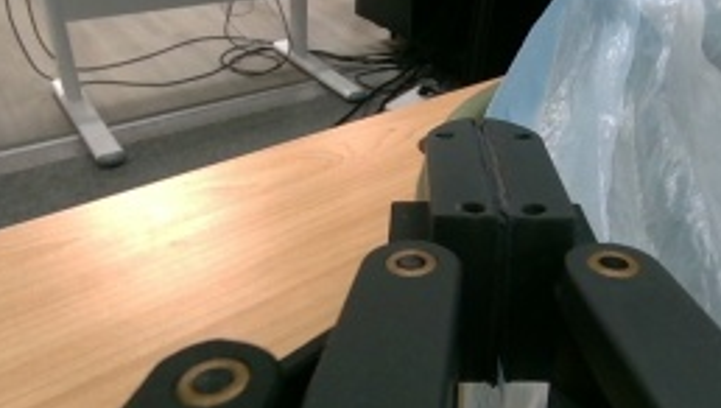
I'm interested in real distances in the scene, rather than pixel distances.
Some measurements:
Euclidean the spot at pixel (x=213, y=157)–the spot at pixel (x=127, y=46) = 81 centimetres
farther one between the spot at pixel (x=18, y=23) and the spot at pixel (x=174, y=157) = the spot at pixel (x=18, y=23)
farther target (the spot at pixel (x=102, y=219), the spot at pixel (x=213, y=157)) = the spot at pixel (x=213, y=157)
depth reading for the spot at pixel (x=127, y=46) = 225 centimetres
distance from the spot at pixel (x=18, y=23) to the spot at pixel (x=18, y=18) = 6 centimetres
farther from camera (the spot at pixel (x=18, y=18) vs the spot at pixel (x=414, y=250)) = the spot at pixel (x=18, y=18)
